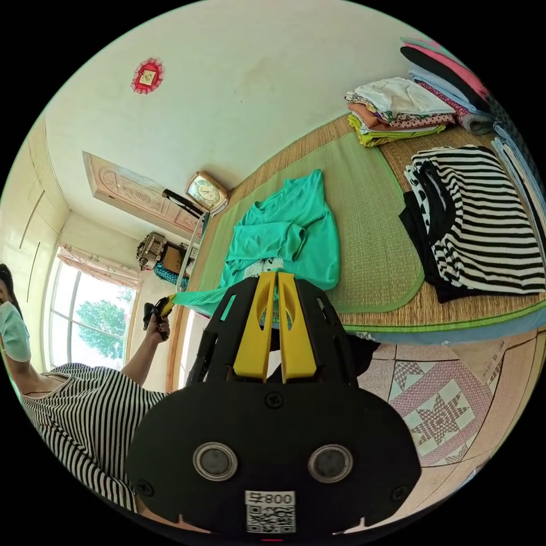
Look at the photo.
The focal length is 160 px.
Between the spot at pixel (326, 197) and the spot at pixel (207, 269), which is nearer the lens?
The spot at pixel (326, 197).
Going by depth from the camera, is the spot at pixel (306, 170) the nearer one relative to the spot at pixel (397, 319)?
No.
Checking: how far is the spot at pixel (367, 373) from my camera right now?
65.7 cm.
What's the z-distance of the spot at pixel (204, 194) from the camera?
123.6 cm.
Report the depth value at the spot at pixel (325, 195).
48.1 cm.
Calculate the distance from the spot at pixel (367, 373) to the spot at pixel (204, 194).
175.9 cm.
